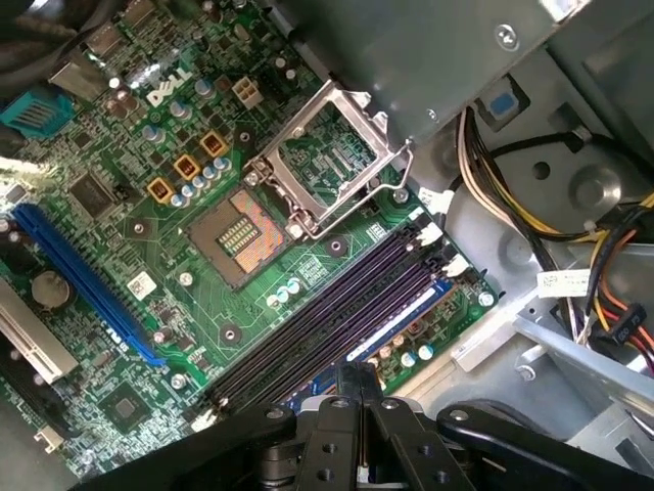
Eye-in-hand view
Can the hand, opened 0.02 meters, get around the open processor socket?
A: No B: Yes
A
Estimate the camera's range to the green motherboard.
A: 0.10 meters B: 0.21 meters C: 0.15 meters D: 0.07 meters
B
which one closer to camera, the open processor socket or the ram?
A: the open processor socket B: the ram
B
